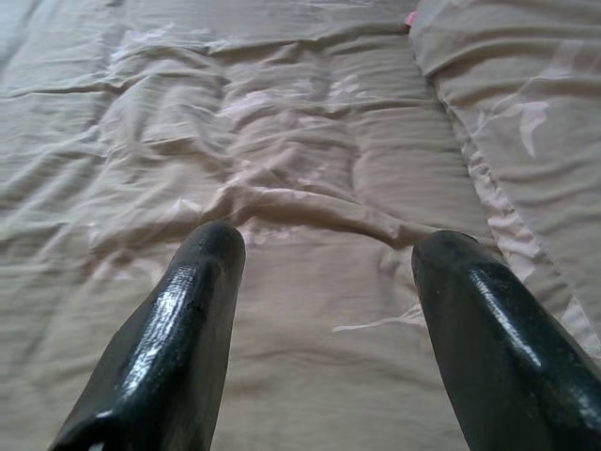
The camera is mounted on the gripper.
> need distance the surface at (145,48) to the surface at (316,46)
19.9 centimeters
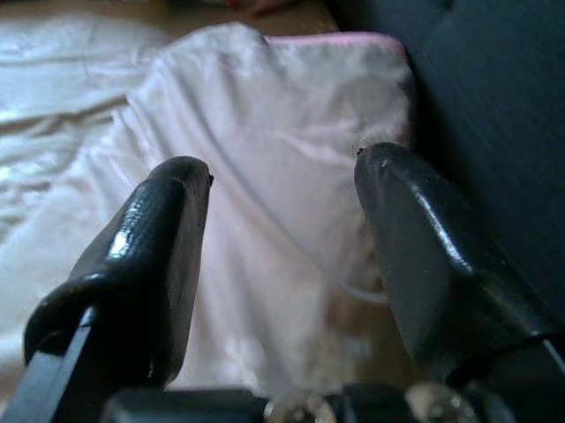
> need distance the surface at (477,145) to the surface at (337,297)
19.7 centimeters
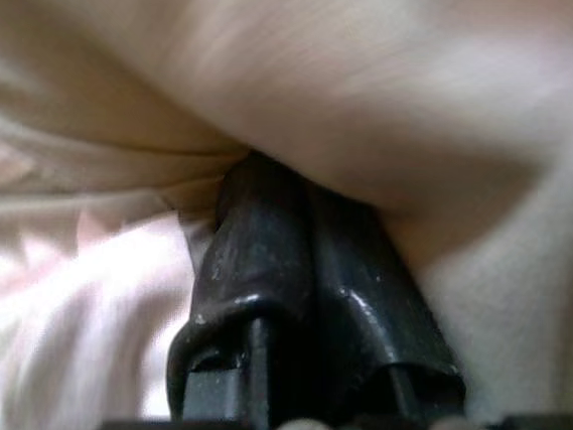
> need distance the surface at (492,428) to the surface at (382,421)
1.4 centimeters
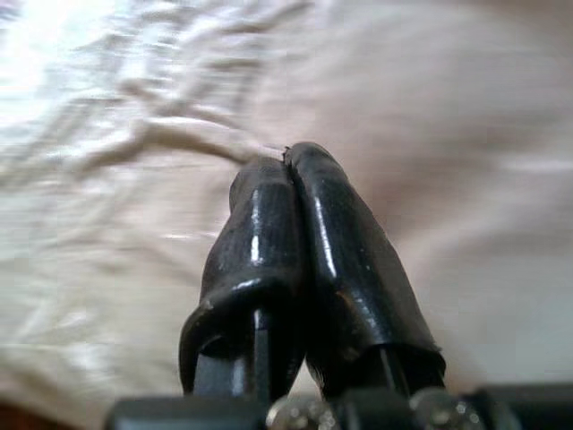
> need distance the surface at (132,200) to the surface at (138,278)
7.3 centimeters
